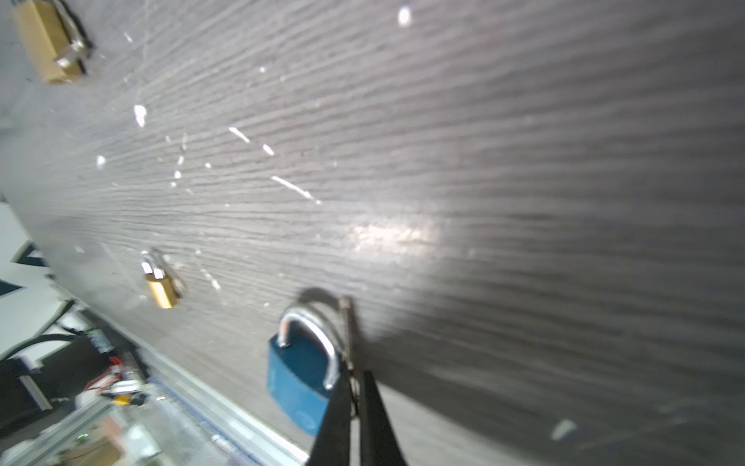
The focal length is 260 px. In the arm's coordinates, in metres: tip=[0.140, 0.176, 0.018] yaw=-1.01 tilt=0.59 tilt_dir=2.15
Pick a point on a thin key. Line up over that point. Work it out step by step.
Thin key: at (347, 322)
Where the gripper would land: (365, 366)
Error right in the picture ≈ -0.008 m
Error up in the picture ≈ 0.018 m
Picture right, in the arm's axes = (cos(yaw), sin(yaw)) = (cos(-1.01), sin(-1.01)) = (0.532, -0.847)
Picture up, in the arm's axes = (-sin(yaw), cos(yaw)) = (0.847, 0.532)
Move = error right × picture right + error up × picture up = -0.008 × (0.532, -0.847) + 0.018 × (0.847, 0.532) = (0.011, 0.016) m
New position = tip + move = (0.140, 0.176) + (0.011, 0.016) = (0.151, 0.192) m
Distance to move = √(0.011² + 0.016²) = 0.019 m
Already lined up (within 0.02 m)? 0.019 < 0.02, so yes
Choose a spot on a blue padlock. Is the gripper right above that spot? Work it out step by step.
Blue padlock: at (300, 375)
Where the gripper would land: (365, 366)
Error right in the picture ≈ -0.022 m
Error up in the picture ≈ -0.004 m
Picture right, in the arm's axes = (cos(yaw), sin(yaw)) = (cos(-1.01), sin(-1.01)) = (0.532, -0.847)
Picture up, in the arm's axes = (-sin(yaw), cos(yaw)) = (0.847, 0.532)
Move = error right × picture right + error up × picture up = -0.022 × (0.532, -0.847) + (-0.004) × (0.847, 0.532) = (-0.015, 0.017) m
New position = tip + move = (0.140, 0.176) + (-0.015, 0.017) = (0.125, 0.193) m
Distance to move = √((-0.015)² + 0.017²) = 0.023 m
Lined up (within 0.02 m)? 0.023 ≥ 0.02, so no
